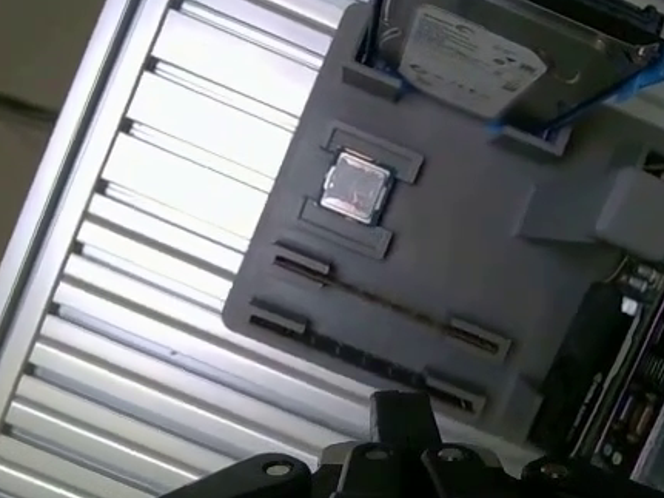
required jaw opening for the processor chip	4 centimeters.
